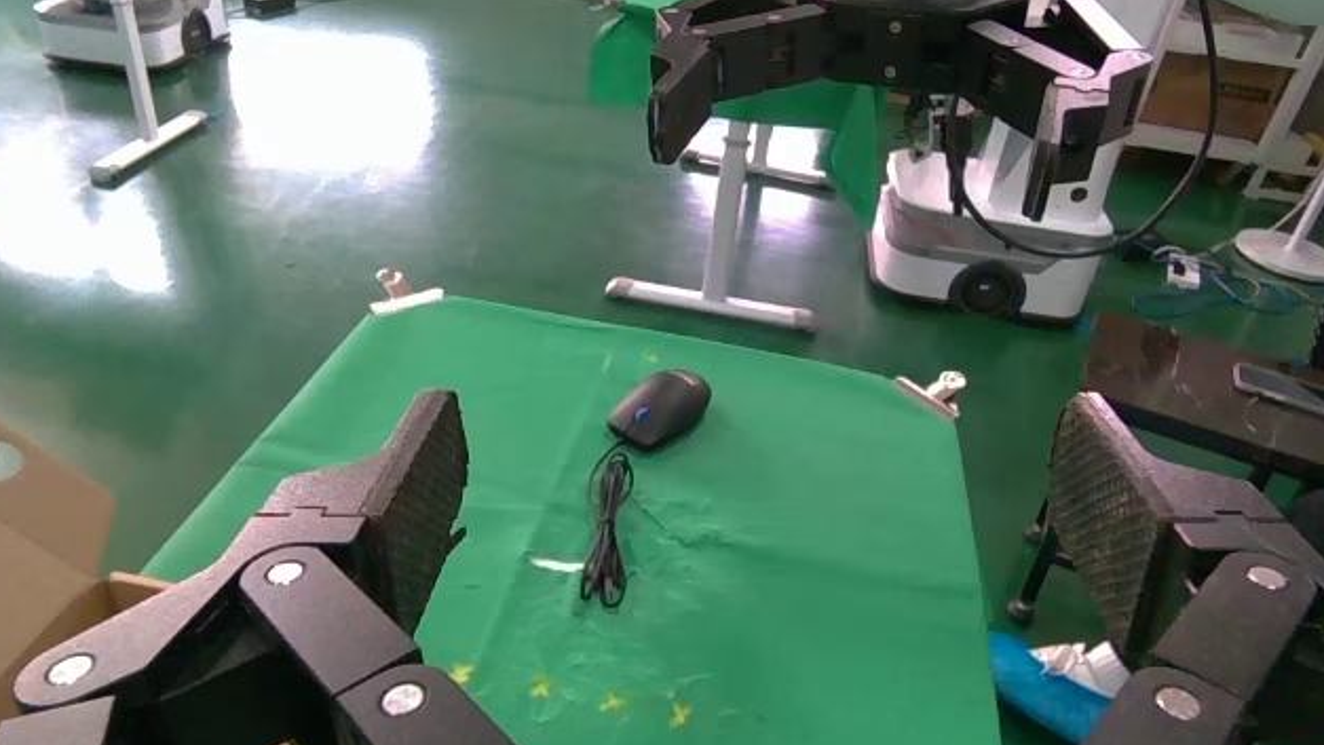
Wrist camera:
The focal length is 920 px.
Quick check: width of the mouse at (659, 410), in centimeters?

5.7

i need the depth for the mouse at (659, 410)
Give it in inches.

30.2

